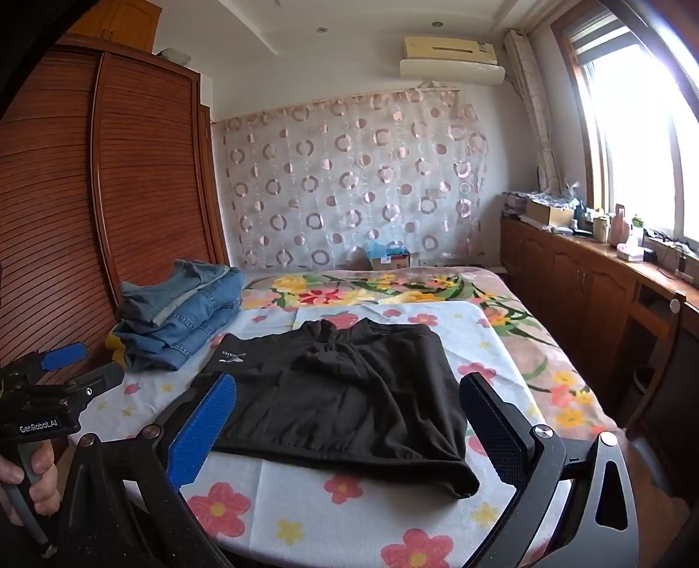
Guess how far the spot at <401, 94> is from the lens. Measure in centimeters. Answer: About 168.2 centimeters
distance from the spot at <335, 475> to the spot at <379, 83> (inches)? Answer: About 95.0 inches
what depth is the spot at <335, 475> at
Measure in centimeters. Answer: About 20.4 centimeters
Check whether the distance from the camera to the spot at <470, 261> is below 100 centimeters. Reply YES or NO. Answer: NO
